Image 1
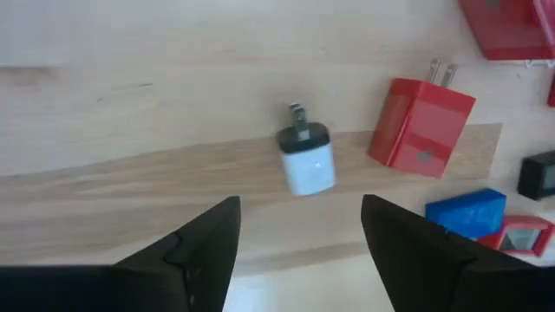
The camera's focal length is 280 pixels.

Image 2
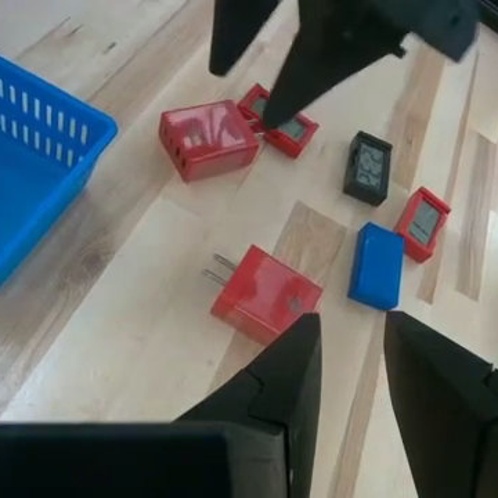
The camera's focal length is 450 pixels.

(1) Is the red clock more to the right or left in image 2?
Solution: right
